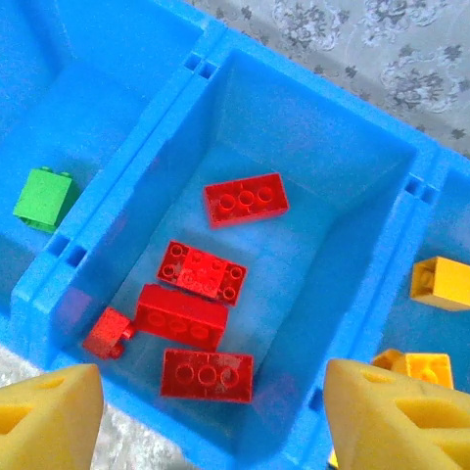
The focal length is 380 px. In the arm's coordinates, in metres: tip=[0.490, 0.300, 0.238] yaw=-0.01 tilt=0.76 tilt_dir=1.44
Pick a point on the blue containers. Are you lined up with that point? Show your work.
Blue containers: pixel (188, 78)
Spot straight below the gripper: (186, 367)
Gap right in the picture: about -0.002 m
Gap up in the picture: about 0.165 m
Picture right, in the arm's axes = (cos(yaw), sin(yaw)) = (cos(-0.01), sin(-0.01)) = (1.000, -0.010)
Picture up, in the arm's axes = (-sin(yaw), cos(yaw)) = (0.010, 1.000)
Move = gap right * picture right + gap up * picture up = -0.002 * (1.000, -0.010) + 0.165 * (0.010, 1.000) = (0.000, 0.165) m
New position = tip + move = (0.490, 0.300) + (0.000, 0.165) = (0.490, 0.465) m
Distance to move = sqrt(0.000^2 + 0.165^2) = 0.165 m
Lined up (within 0.02 m)? 0.165 >= 0.02, so no
